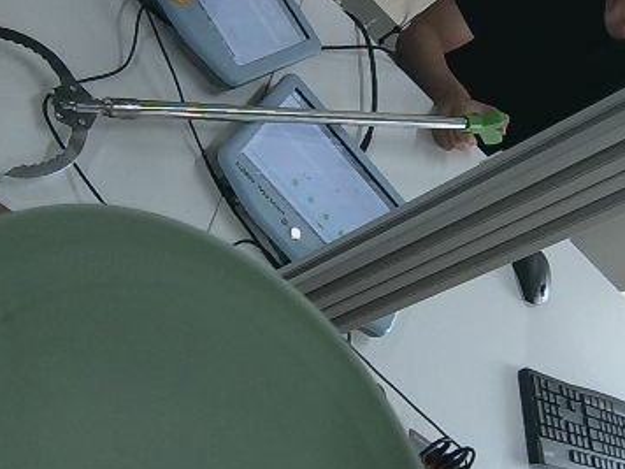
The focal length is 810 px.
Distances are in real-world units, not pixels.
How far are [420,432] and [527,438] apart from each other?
24.5cm

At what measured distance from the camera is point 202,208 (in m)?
0.894

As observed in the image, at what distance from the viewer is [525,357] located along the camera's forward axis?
1.233m

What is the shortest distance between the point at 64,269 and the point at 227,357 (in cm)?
4.2

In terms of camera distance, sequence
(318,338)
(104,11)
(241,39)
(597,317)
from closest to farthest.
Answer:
(318,338), (104,11), (241,39), (597,317)

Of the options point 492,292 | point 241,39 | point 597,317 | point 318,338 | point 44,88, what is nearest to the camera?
point 318,338

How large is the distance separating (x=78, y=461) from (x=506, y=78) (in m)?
1.443

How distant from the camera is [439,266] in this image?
51.8cm

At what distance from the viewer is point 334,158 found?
1.035 meters

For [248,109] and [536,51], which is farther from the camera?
[536,51]

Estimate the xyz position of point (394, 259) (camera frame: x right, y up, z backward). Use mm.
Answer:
(53, -16, -528)

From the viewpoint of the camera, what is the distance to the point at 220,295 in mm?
187

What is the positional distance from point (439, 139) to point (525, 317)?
0.316 m

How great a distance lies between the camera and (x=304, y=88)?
1043 mm

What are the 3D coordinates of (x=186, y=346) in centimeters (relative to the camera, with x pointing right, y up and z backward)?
(-2.8, -2.6, -19.0)

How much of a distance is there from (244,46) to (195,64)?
66mm

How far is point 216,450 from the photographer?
186mm

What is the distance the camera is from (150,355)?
19.2cm

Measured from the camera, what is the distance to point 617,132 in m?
0.416

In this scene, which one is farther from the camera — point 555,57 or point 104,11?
point 555,57

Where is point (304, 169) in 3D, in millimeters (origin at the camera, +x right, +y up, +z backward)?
(-9, 78, -987)

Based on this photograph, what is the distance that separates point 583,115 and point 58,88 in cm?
53.9
